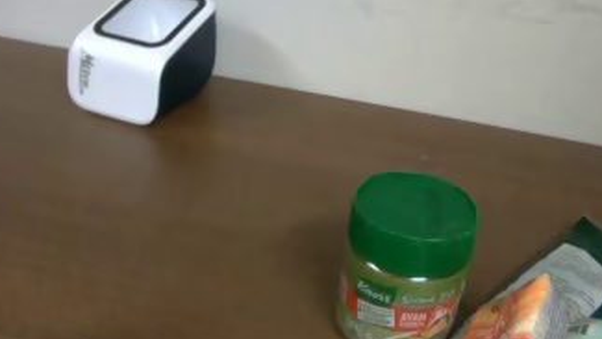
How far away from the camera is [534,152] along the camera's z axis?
55.0 cm

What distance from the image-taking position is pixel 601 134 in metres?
0.566

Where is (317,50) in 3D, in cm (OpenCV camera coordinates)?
(1.8, -11.8, 60.5)

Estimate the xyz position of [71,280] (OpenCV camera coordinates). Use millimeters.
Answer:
(-130, 64, 363)

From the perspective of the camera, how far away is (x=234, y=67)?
63.7 cm

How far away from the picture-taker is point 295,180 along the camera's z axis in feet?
1.564

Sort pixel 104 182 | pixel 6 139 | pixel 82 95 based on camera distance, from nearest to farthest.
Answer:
pixel 104 182 < pixel 6 139 < pixel 82 95

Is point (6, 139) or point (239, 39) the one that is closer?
point (6, 139)

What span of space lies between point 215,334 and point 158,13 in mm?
342

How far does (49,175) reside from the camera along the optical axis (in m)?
0.462

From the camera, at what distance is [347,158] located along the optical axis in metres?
0.513

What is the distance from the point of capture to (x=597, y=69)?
0.538 m

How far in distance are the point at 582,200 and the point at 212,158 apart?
1.015ft

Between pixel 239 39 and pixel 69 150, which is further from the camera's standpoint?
pixel 239 39

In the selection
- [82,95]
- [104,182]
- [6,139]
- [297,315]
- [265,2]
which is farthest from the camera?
[265,2]

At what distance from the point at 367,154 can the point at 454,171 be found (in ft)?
0.252

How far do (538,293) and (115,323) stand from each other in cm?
22.1

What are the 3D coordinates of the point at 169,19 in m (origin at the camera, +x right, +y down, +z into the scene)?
(-0.116, -0.135, 0.564)

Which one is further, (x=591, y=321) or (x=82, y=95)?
(x=82, y=95)

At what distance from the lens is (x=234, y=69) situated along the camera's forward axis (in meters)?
0.639

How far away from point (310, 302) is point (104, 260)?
0.128m

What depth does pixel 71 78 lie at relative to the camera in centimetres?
54.4

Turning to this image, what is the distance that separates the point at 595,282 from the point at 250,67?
0.398m
